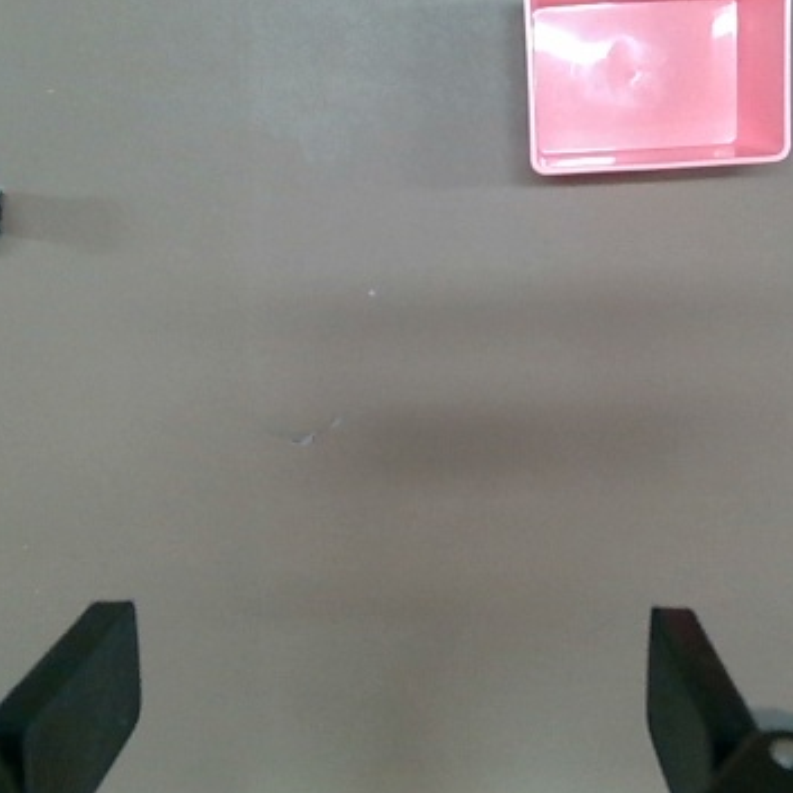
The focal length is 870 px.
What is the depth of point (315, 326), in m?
0.571
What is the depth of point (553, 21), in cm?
53.4
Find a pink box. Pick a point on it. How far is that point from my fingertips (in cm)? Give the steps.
Where the fingertips would meet: pixel (402, 630), depth: about 16.4 cm
Pink box: pixel (654, 64), depth: about 54.0 cm
Ahead = object depth - fingertip depth = 54.0 - 16.4 = 37.6 cm
Right of the fingertips: about 13.2 cm
Down from the fingertips: about -21.5 cm
Straight-line distance = sqrt(ahead^2 + right^2 + down^2) = sqrt(37.6^2 + 13.2^2 + (-21.5)^2) = 45.3 cm
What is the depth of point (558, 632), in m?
0.610
